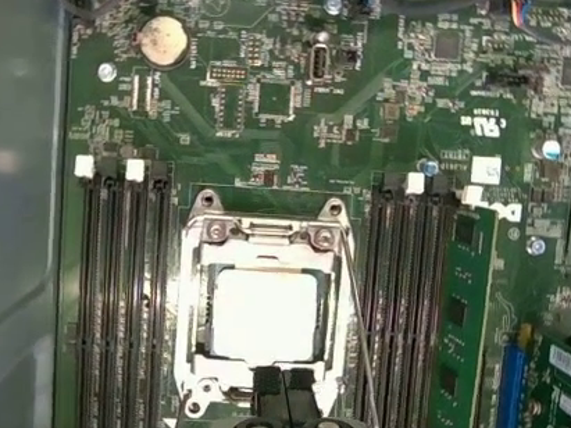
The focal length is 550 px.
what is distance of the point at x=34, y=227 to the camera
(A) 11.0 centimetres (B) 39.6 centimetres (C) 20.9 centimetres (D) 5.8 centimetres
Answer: (C)
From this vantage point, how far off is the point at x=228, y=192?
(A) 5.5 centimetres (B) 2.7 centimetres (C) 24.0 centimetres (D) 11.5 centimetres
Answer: (C)
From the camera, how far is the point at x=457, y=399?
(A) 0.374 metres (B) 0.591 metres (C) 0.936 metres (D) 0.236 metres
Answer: (D)
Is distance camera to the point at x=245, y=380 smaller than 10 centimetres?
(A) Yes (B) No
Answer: (B)
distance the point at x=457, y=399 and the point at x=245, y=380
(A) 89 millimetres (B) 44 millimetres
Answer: (A)
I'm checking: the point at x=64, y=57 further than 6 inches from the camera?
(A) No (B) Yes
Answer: (B)
